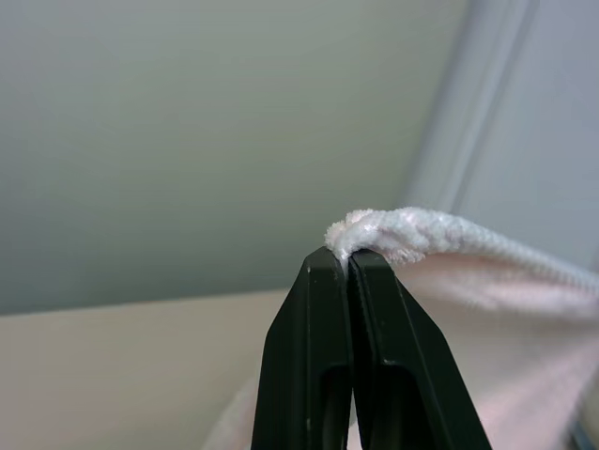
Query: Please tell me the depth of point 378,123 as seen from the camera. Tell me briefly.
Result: Somewhere near 31.1 inches.
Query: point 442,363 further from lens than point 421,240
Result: no
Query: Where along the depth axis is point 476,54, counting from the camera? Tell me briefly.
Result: Looks like 31.2 inches.
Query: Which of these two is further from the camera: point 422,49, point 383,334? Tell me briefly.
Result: Looks like point 422,49.
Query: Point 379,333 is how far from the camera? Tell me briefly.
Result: Roughly 2.5 inches.
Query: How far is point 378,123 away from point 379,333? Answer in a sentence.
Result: That's roughly 30.7 inches.
